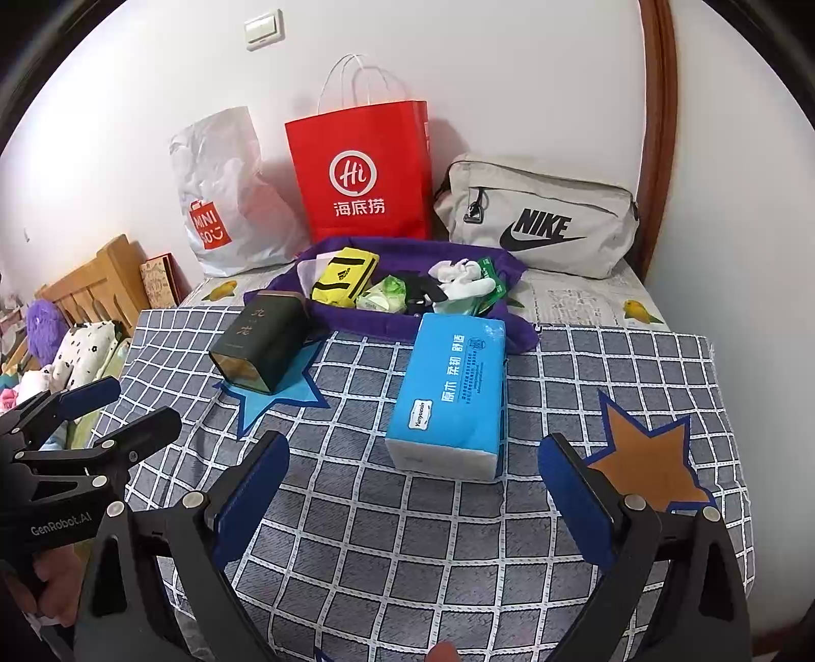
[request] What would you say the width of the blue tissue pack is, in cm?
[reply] 8.4
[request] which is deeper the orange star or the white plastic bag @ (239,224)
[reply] white plastic bag
